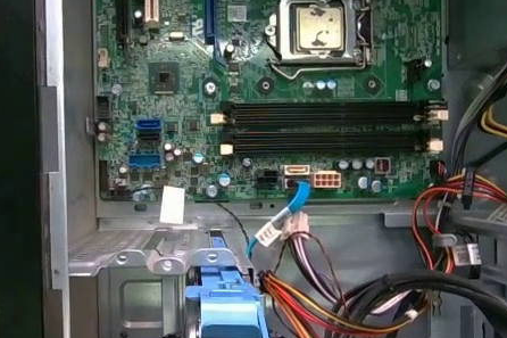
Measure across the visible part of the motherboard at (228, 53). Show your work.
True size ≈ 24.6 cm
Endpoints: (97, 53), (441, 53)
Apparent size = 441 - 97 = 344 px
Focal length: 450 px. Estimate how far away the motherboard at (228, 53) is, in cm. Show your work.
Distance = focal length · true size / apparent size = 450 · 24.6 / 344 = 32.2 cm
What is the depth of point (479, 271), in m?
0.28
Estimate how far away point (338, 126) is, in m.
0.32
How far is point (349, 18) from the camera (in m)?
0.32
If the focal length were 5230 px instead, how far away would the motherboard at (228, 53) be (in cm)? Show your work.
Distance = focal length · true size / apparent size = 5230 · 24.6 / 344 = 374.0 cm
